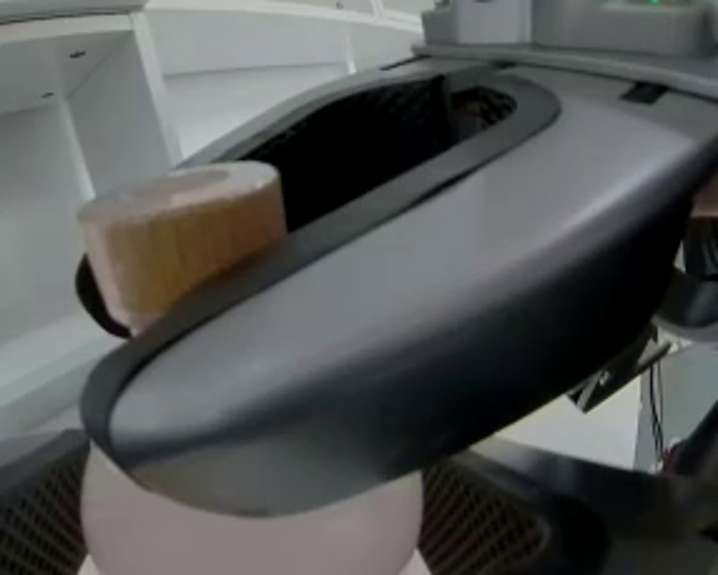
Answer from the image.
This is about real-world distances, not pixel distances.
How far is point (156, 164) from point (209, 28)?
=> 18.2 centimetres.
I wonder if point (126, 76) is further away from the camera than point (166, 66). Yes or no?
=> No.
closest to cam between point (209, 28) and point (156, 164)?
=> Point (156, 164).
